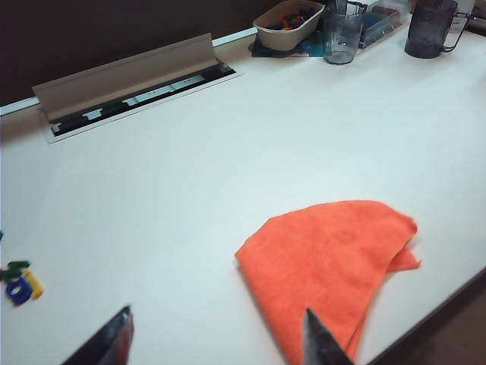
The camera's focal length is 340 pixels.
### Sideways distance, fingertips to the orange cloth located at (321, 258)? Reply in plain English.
The lateral offset of the orange cloth located at (321, 258) from the gripper fingertips is 8.5 centimetres right.

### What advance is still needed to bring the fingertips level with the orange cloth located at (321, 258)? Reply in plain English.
Looking down the gripper's axis, the fingertips are behind the orange cloth located at (321, 258) by 22.3 centimetres.

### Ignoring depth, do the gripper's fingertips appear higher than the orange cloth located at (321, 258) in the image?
No.

